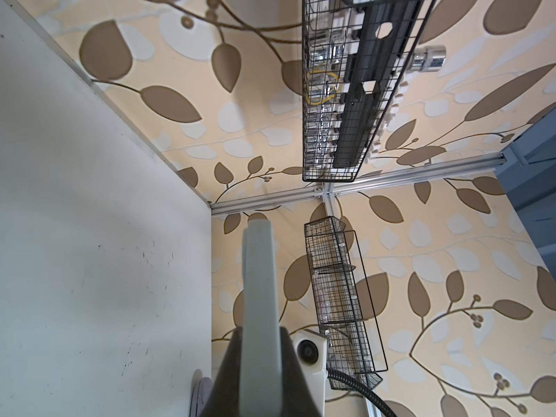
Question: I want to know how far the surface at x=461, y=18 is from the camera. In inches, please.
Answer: around 15.2 in

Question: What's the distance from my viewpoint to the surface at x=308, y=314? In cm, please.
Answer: around 70.4 cm

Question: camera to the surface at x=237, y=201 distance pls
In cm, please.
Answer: around 83.3 cm

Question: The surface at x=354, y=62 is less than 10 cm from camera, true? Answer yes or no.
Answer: no

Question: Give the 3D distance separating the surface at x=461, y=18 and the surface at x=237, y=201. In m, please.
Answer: around 0.674 m

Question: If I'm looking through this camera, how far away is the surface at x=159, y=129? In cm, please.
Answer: around 48.8 cm

